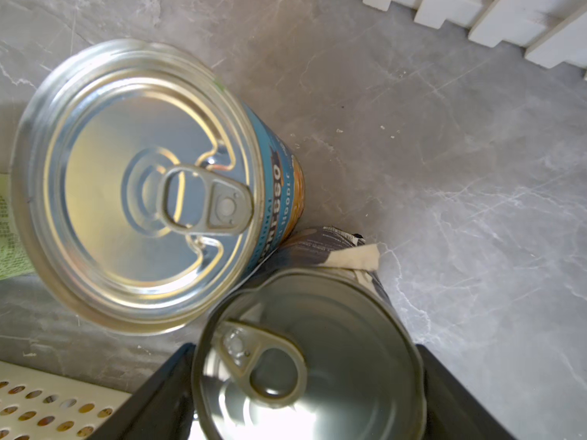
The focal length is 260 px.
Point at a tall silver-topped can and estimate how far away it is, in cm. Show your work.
Location: (157, 183)
Edges: (40, 87), (233, 284)
Span in the image = √((233 - 40)² + (284 - 87)²) = 276 px
Actual span ≈ 8.6 cm
Depth = focal length · actual span / span in the image = 260 · 8.6 / 276 = 8.1 cm
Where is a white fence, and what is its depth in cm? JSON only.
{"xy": [584, 20], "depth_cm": 13.2}
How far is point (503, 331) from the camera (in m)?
0.178
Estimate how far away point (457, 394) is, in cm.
7.1
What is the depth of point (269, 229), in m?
0.092
